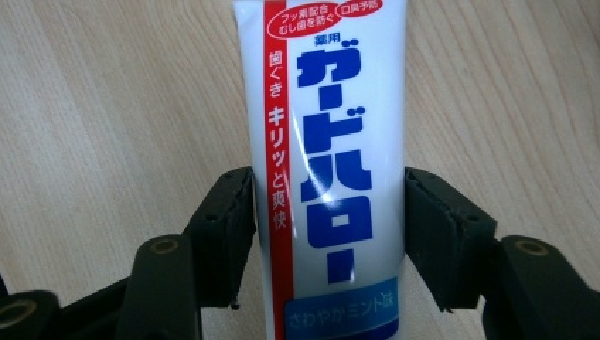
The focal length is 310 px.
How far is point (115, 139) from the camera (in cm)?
11.6
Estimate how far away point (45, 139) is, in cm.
11.6
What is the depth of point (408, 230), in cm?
8.2
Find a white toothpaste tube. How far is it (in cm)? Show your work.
Pixel: (333, 142)
Edge pixels: (254, 170), (404, 170)
Size in pixels = 404 - 254 = 150 px
Real size ≈ 4.0 cm
Depth = focal length × real size / size in pixels = 310 × 4.0 / 150 = 8.3 cm
